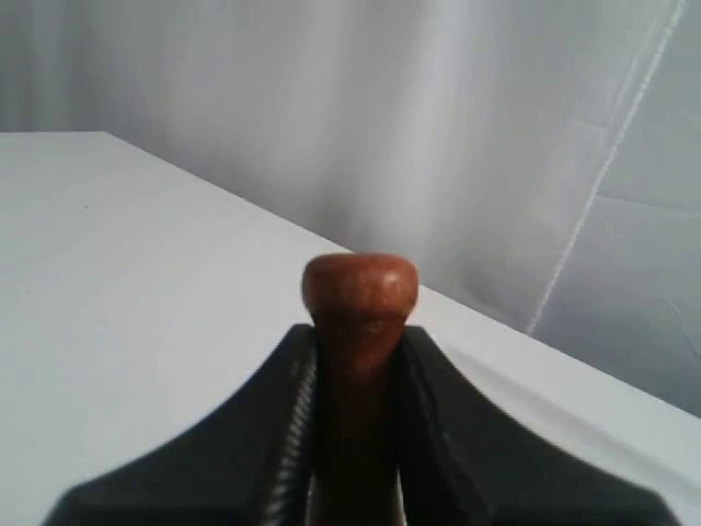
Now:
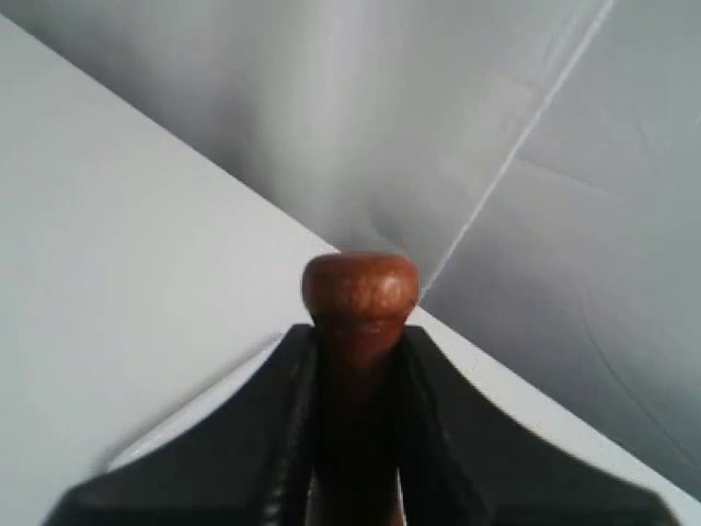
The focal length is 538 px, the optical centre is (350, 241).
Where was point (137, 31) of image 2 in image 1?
[251, 149]
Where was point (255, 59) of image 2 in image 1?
[355, 153]
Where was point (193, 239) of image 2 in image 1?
hidden
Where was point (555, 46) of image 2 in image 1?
[619, 94]
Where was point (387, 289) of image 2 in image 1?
moved
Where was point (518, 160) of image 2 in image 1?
[601, 195]
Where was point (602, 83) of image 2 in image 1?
[665, 117]
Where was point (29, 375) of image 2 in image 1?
[203, 348]
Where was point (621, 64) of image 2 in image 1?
[678, 99]
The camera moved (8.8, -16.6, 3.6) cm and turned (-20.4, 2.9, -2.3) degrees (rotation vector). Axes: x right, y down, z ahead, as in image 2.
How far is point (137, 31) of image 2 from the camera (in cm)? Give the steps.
Same point in image 1: (251, 149)
Lens distortion: small
With the camera's turn undone = (251, 149) rotated by (20.4, -2.9, 2.3) degrees = (215, -79)
Disparity in y = -79 - 31 = -110 px
Pixels from centre = -79 - 241 = -320 px
Depth = (focal length × move down - pixels from centre × move ahead) / disparity = (538 × (-16.6) - (-320) × 3.6) / (-110) = (-8930.8 - (-1152)) / (-110) = -7778.8 / (-110) = 70.7 cm
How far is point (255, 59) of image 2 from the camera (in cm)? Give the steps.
Same point in image 1: (355, 153)
Lens distortion: small
With the camera's turn undone = (355, 153) rotated by (20.4, -2.9, 2.3) degrees = (335, -66)
Disparity in y = -66 - 59 = -125 px
Pixels from centre = -66 - 241 = -307 px
Depth = (focal length × move down - pixels from centre × move ahead) / disparity = (538 × (-16.6) - (-307) × 3.6) / (-125) = (-8930.8 - (-1105.2)) / (-125) = -7825.6 / (-125) = 62.6 cm
